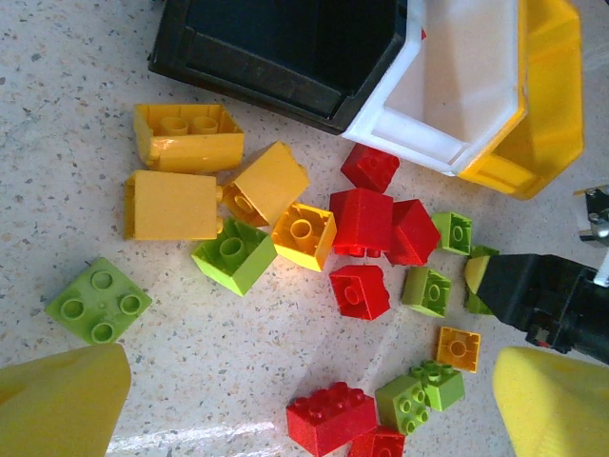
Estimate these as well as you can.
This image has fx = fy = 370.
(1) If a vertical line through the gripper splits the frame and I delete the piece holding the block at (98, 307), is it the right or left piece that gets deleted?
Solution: left
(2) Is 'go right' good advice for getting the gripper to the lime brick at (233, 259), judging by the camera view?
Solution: no
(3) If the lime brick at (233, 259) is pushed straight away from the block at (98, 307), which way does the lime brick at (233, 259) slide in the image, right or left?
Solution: right
